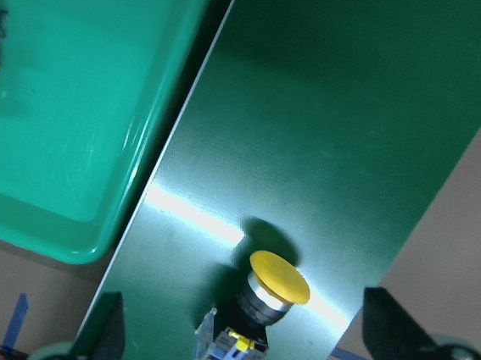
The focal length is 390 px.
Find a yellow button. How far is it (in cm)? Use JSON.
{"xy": [280, 277], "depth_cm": 21.2}
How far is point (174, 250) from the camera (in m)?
0.230
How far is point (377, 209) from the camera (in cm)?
22.4
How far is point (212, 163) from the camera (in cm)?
21.7
